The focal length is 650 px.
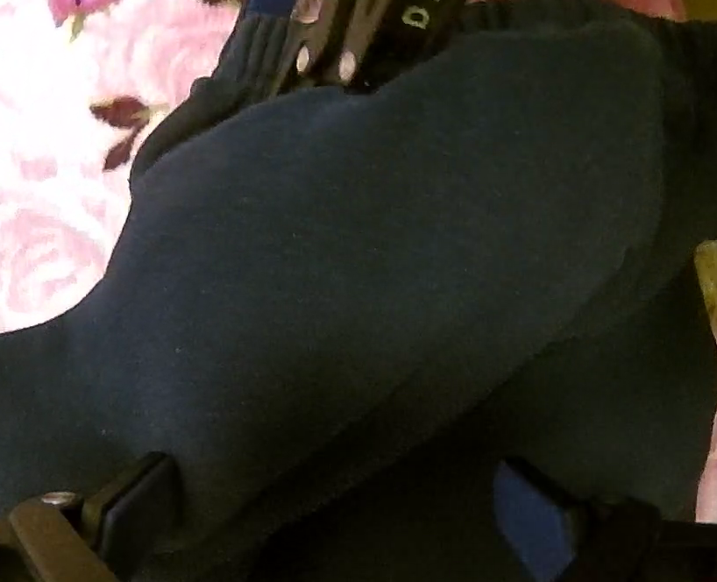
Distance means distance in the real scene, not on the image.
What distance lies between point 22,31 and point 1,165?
0.203ft

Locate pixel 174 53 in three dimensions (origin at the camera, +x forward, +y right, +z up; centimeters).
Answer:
(24.5, -7.2, 9.5)

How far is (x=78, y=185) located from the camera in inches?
9.17

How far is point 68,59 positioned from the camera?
24.0 centimetres

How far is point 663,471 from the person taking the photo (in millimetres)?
206

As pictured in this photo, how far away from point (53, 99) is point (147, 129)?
44mm

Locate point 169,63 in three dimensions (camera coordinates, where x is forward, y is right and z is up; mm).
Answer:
(244, -74, 90)

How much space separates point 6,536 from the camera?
0.278ft

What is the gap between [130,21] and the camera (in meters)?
0.245

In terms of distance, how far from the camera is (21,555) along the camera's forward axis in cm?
8.1

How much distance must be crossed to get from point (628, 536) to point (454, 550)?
11.6 cm

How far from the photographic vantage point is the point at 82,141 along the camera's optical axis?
0.773 feet

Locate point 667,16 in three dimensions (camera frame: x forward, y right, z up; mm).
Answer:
(272, 148, 132)

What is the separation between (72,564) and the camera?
0.252 ft

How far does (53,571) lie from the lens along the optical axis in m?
0.074
